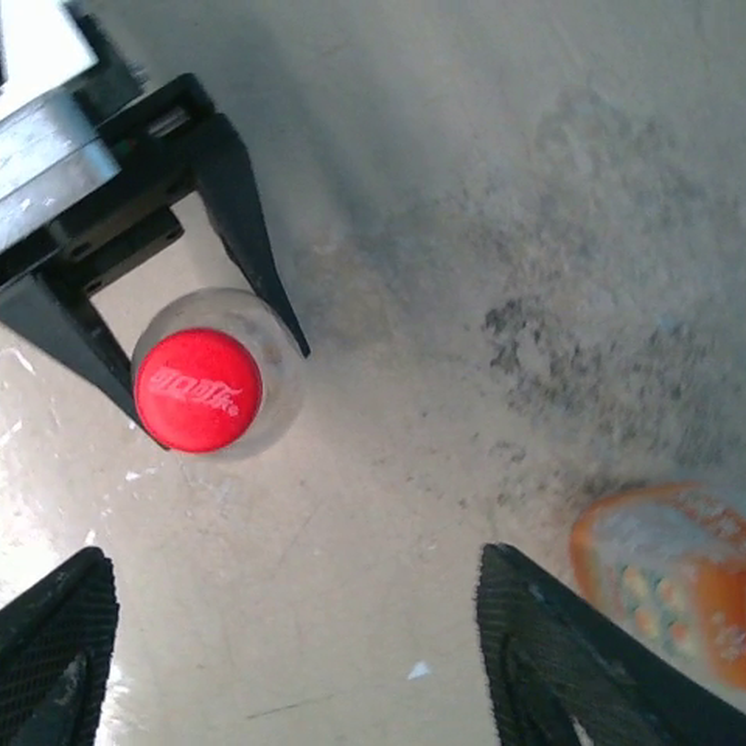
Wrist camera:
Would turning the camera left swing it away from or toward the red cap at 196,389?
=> toward
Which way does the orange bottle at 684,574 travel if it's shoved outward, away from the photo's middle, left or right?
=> right
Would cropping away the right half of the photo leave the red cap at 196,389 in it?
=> yes
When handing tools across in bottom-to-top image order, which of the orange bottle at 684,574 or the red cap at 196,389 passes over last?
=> the red cap
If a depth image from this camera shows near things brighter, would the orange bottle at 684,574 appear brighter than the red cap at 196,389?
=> no
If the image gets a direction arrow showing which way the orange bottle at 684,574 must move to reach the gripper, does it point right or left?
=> left
